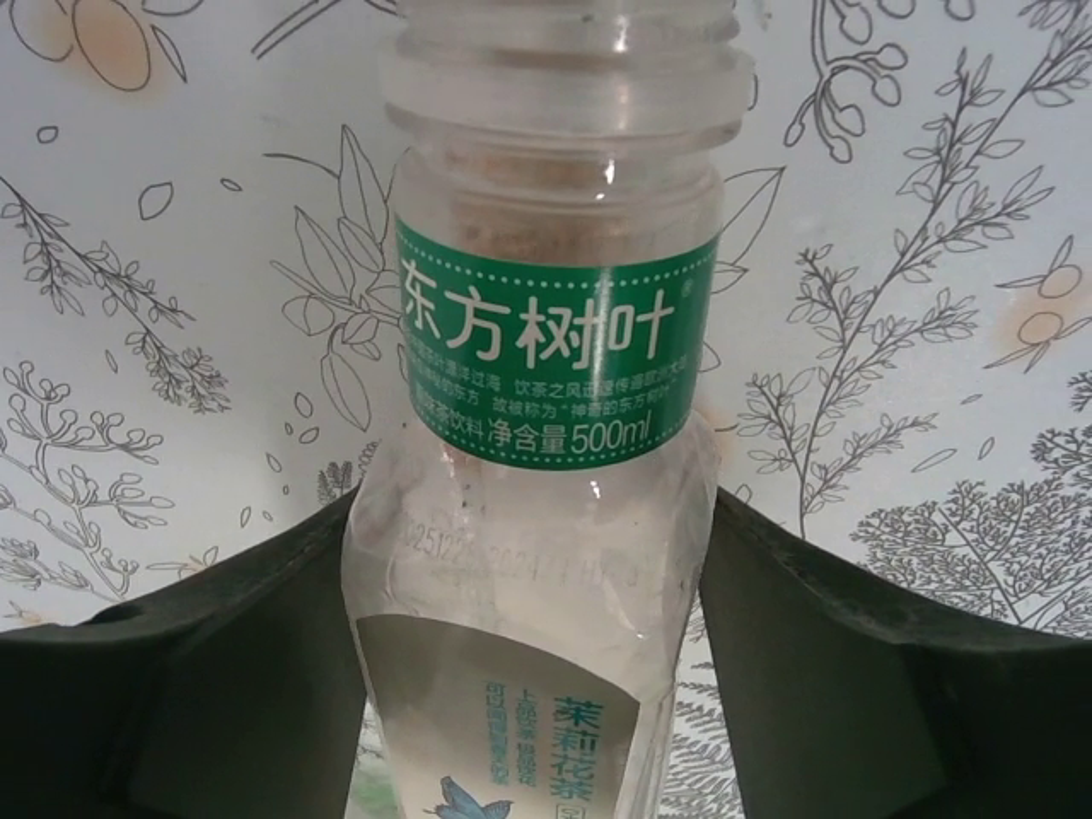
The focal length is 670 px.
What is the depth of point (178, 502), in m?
0.167
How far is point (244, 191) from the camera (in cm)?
11.2
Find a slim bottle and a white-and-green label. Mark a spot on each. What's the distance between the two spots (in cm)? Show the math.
Slim bottle: pixel (529, 533), depth ≈ 9.4 cm
White-and-green label: pixel (548, 367), depth ≈ 8.4 cm
Offset across the image ≈ 2.3 cm
Depth offset = 9.4 - 8.4 = 1.0 cm
Total distance = √(offset across the image² + depth offset²) = √(2.3² + 1.0²) = 2.5 cm
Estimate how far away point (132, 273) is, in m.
0.125
